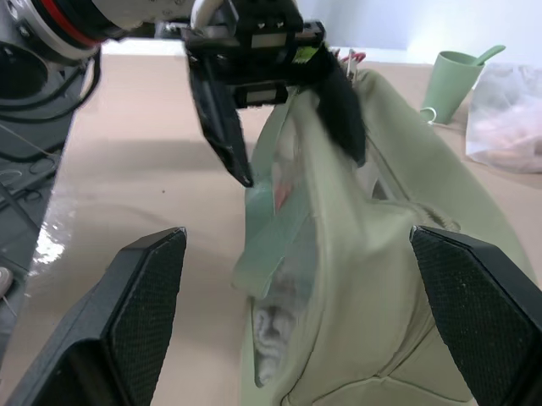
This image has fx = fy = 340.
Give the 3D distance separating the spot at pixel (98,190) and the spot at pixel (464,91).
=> about 0.539 m
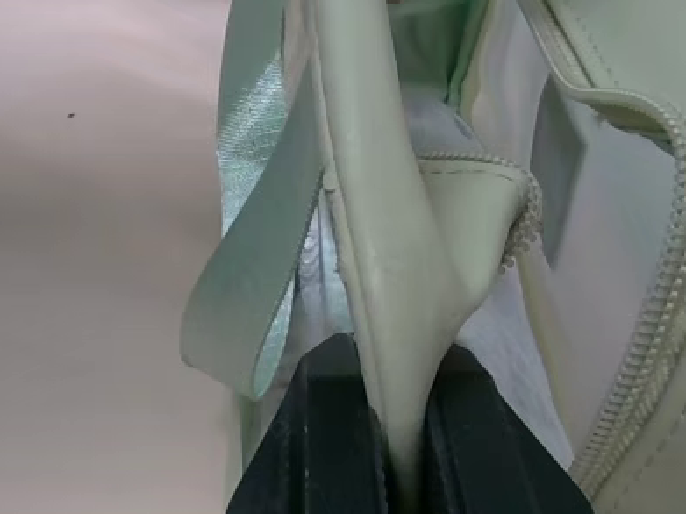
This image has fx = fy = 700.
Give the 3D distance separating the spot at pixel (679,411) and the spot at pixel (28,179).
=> about 0.254 m
